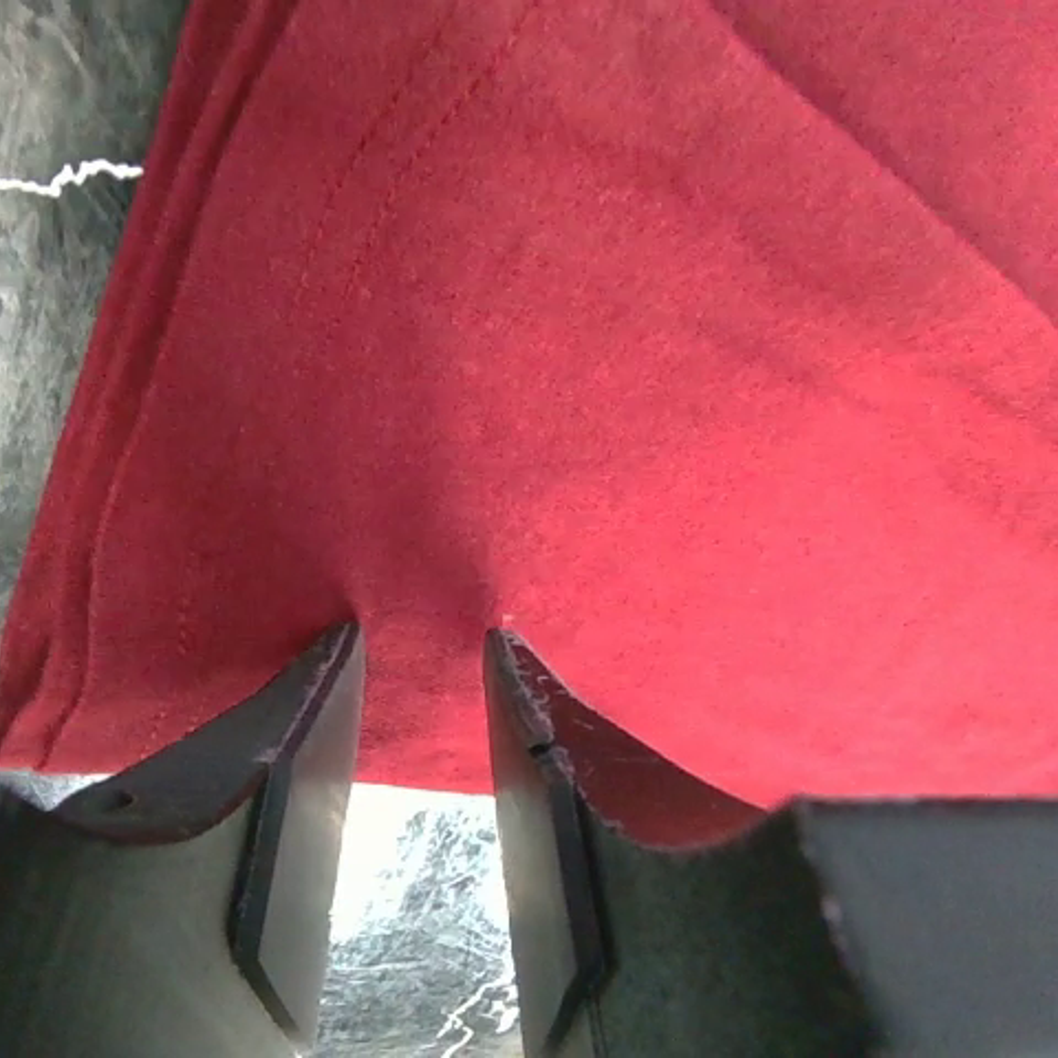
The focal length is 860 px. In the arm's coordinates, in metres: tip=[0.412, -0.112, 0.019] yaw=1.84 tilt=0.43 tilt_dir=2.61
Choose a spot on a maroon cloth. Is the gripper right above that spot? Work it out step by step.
Maroon cloth: at (675, 340)
Going straight down, the gripper lands at: (408, 633)
Gap right in the picture ~ 0.044 m
Gap up in the picture ~ 0.051 m
Picture right, in the arm's axes = (cos(yaw), sin(yaw)) = (cos(1.84), sin(1.84)) = (-0.266, 0.964)
Picture up, in the arm's axes = (-sin(yaw), cos(yaw)) = (-0.964, -0.266)
Move = gap right * picture right + gap up * picture up = 0.044 * (-0.266, 0.964) + 0.051 * (-0.964, -0.266) = (-0.061, 0.029) m
Target = tip + move = (0.412, -0.112) + (-0.061, 0.029) = (0.351, -0.083) m
Distance to move = sqrt((-0.061)**2 + 0.029**2) = 0.068 m
Lined up (within 0.02 m)? 0.068 >= 0.02, so no
